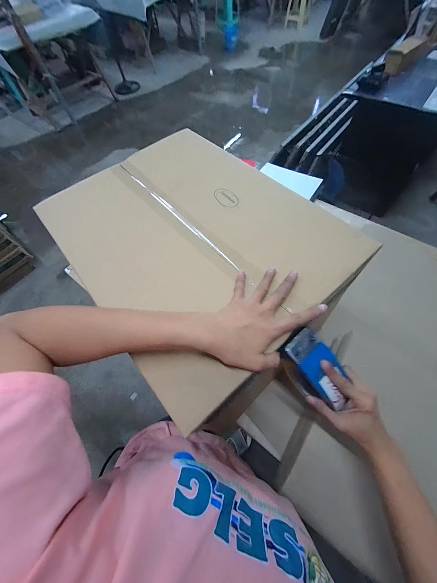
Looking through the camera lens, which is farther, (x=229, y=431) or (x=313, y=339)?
(x=229, y=431)

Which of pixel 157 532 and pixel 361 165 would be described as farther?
pixel 361 165

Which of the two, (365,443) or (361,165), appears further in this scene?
(361,165)

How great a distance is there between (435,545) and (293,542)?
0.766ft

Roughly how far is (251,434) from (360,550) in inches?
9.75

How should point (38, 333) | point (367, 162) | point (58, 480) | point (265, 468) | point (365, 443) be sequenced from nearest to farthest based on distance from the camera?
point (58, 480) < point (38, 333) < point (365, 443) < point (265, 468) < point (367, 162)

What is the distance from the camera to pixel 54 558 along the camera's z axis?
119 millimetres

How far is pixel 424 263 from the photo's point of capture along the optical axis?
30.90 inches

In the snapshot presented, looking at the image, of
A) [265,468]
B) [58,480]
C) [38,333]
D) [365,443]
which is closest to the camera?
[58,480]

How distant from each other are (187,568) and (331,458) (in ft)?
1.29

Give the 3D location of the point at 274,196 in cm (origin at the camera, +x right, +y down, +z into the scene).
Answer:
(10.6, -17.8, 40.9)

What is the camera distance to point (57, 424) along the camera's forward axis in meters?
0.18

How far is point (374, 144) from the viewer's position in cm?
185.6

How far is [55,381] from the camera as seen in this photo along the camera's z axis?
19.7 centimetres

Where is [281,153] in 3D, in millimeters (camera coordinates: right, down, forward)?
(613, -1334, 2102)

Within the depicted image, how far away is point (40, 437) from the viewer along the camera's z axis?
0.525 ft

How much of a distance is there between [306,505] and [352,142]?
2506 mm

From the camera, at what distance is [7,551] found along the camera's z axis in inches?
4.30

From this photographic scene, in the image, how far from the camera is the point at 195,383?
0.27 meters

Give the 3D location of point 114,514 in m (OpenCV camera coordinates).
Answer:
(-0.081, 0.174, 0.169)

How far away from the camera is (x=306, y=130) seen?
2133 millimetres

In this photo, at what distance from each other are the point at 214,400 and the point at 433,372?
0.89 meters

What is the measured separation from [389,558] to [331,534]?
0.08 m
